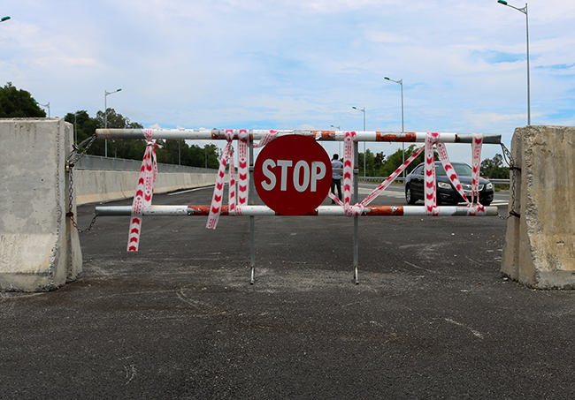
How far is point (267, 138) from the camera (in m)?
5.293
